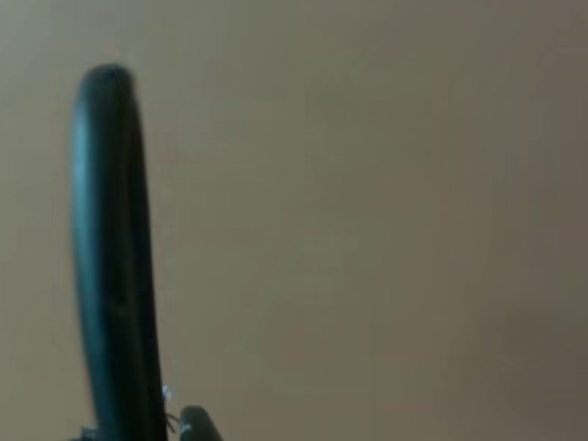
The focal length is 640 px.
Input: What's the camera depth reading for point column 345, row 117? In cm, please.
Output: 18.9 cm
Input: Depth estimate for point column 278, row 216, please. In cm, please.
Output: 20.0 cm
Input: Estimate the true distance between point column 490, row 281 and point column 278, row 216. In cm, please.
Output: 6.8 cm
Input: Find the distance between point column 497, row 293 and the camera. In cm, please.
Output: 21.3 cm
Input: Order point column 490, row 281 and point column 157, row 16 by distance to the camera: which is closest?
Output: point column 157, row 16
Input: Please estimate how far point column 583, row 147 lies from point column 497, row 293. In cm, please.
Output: 5.0 cm
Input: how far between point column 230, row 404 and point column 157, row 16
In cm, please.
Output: 13.2 cm
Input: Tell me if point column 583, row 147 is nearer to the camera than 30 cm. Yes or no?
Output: yes
